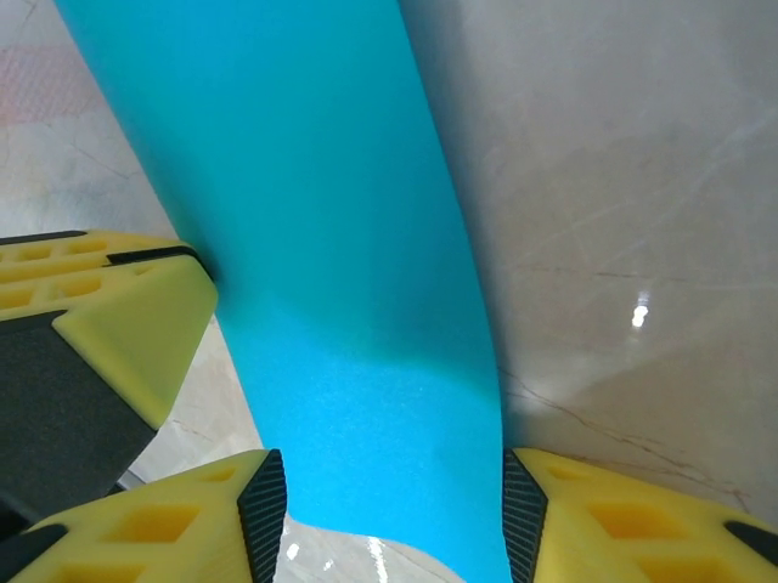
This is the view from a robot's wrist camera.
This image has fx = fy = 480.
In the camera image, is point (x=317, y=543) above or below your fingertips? below
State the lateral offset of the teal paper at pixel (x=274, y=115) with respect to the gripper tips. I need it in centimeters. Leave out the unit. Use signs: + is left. +2.3
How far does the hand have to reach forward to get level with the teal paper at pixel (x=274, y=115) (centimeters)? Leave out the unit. 3.0
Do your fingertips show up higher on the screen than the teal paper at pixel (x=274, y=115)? no
